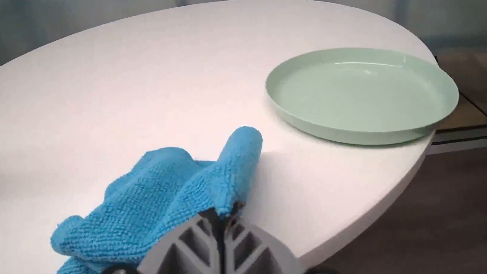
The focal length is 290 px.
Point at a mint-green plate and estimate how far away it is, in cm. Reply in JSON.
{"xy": [371, 97], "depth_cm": 28.9}
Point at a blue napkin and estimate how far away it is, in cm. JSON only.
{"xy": [171, 186], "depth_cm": 16.0}
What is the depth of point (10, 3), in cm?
96.8
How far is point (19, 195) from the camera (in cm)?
24.8
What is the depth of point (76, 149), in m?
0.30
